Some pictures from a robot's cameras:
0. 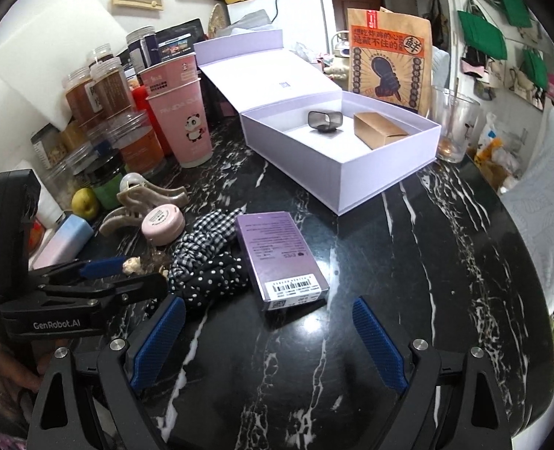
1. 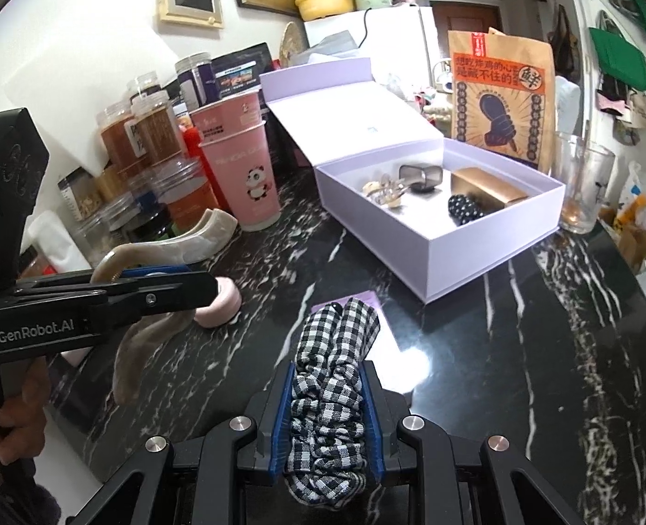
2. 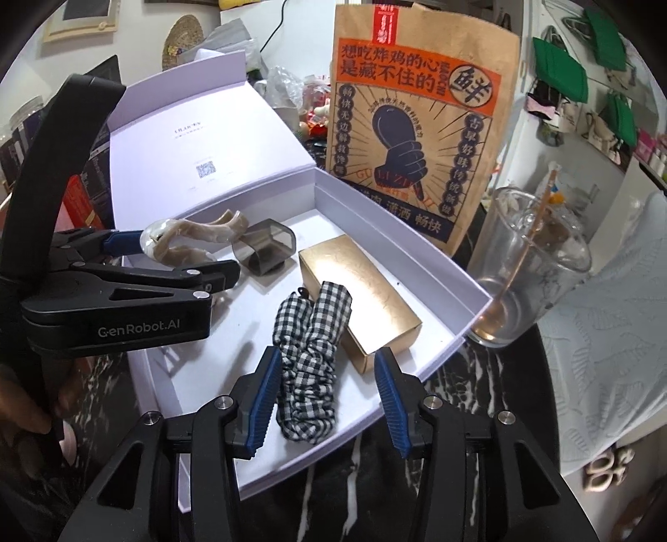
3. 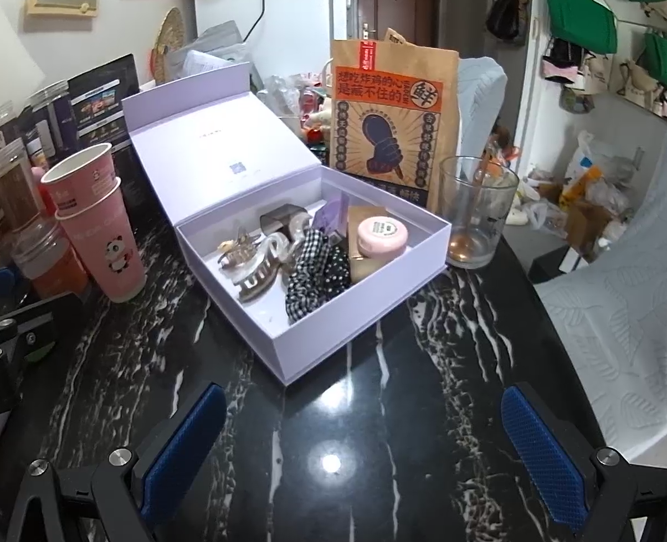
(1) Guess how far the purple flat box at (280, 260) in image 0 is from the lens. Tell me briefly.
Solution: 16.6 centimetres, roughly.
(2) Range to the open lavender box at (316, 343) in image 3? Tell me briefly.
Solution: Estimated at 27.5 centimetres.
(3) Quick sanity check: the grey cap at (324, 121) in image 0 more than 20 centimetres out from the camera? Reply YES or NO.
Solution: YES.
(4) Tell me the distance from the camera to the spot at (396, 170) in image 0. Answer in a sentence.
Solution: The camera is 23.7 centimetres from the spot at (396, 170) in image 0.
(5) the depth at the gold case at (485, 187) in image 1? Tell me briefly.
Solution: Close to 27.7 centimetres.
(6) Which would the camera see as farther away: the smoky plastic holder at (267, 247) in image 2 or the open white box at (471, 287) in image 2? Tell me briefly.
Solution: The smoky plastic holder.
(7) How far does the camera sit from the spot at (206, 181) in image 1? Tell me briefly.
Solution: Somewhere near 37.2 centimetres.
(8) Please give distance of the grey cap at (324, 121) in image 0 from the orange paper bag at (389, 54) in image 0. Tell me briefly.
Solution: Roughly 19.0 centimetres in a straight line.
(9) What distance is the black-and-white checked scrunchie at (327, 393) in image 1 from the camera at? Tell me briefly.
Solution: 9.4 centimetres from the camera.
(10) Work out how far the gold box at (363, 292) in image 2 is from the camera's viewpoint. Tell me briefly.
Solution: It's roughly 17.4 centimetres from the lens.
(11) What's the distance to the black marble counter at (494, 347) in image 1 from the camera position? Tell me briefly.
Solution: Depth: 17.1 centimetres.
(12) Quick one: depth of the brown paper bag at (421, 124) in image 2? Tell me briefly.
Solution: About 17.2 centimetres from the camera.
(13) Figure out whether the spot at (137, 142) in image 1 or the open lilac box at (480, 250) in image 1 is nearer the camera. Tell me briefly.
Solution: The open lilac box at (480, 250) in image 1 is closest.
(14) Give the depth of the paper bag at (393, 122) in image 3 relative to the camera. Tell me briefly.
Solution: I'd say 38.7 centimetres.
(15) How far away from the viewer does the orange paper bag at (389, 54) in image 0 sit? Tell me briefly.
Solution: Its depth is about 27.9 centimetres.
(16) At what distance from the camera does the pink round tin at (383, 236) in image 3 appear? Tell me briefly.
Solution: Estimated at 31.7 centimetres.
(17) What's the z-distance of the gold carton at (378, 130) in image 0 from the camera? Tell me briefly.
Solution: About 27.4 centimetres from the camera.
